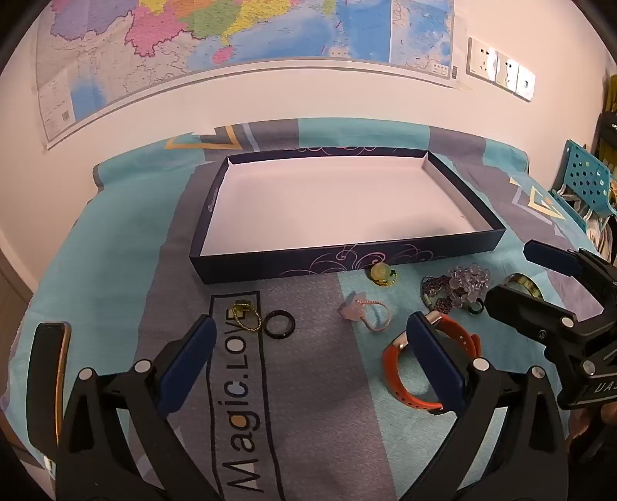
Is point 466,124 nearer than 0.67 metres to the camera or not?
yep

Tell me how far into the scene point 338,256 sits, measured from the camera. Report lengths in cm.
17.5 centimetres

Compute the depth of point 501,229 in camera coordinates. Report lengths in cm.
18.5 centimetres

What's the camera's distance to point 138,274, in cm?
18.4 centimetres

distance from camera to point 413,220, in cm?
23.6 centimetres

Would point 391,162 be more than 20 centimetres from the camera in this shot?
yep

